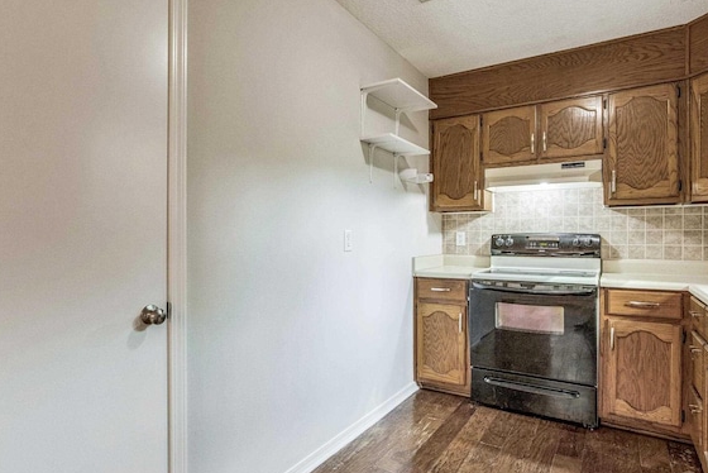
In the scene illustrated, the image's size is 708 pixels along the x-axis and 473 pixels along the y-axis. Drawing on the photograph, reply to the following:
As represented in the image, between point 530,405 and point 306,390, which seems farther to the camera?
point 530,405

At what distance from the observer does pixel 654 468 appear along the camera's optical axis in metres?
2.14

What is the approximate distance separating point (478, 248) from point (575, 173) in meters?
0.94

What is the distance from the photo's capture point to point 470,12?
2405 millimetres

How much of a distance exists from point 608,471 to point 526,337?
32.9 inches

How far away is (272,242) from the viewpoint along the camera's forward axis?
1821 mm

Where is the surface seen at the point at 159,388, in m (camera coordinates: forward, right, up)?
(1.34, -0.64, -0.50)

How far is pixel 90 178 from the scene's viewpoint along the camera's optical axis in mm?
1156

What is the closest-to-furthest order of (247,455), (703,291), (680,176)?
1. (247,455)
2. (703,291)
3. (680,176)

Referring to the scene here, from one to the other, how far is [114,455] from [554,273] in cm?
276

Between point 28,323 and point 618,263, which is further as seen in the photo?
point 618,263

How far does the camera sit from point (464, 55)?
2.98 m

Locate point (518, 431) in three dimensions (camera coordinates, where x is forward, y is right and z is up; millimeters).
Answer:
(2519, 979, -1165)

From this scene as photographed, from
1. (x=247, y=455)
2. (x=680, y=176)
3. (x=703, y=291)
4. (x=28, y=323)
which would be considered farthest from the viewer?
(x=680, y=176)

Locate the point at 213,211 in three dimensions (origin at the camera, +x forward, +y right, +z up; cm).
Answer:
(155, -53, 9)

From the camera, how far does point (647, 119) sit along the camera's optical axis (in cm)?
273

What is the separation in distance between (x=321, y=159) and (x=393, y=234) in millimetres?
957

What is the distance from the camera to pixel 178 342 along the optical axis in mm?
1393

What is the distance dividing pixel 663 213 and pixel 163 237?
123 inches

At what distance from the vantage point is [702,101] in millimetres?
2515

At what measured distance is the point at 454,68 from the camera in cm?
324

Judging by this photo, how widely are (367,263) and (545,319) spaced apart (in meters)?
1.19
